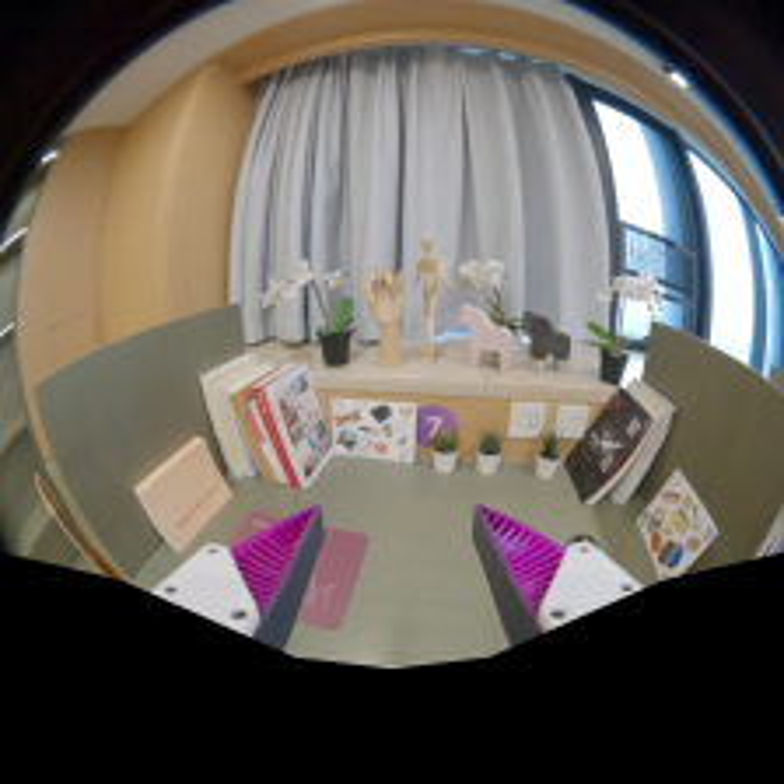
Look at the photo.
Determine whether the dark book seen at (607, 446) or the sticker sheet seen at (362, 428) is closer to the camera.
The dark book is nearer.
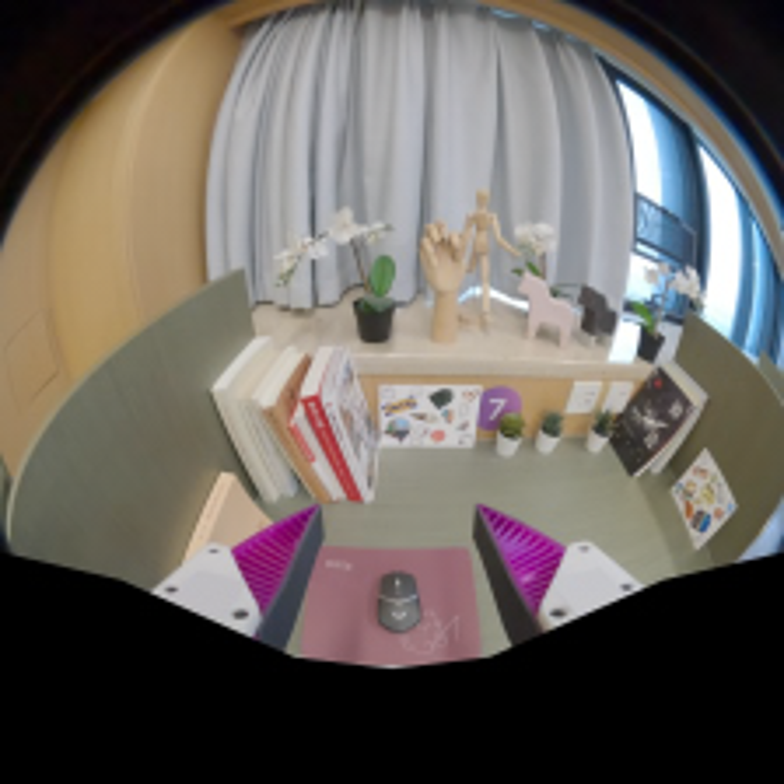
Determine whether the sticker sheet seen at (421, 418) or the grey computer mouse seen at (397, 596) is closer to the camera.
The grey computer mouse is nearer.
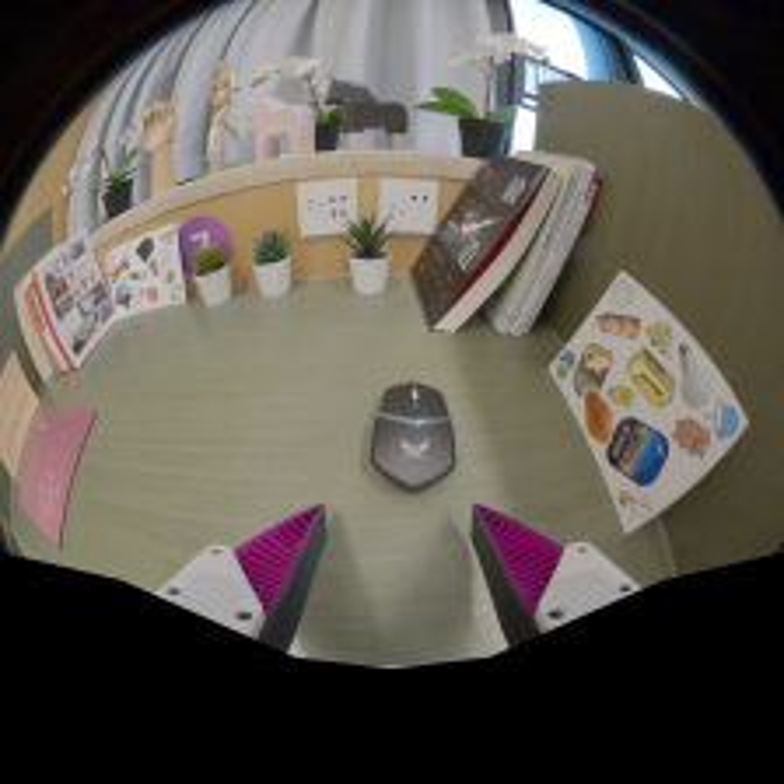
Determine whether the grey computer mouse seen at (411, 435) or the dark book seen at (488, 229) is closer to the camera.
The grey computer mouse is nearer.
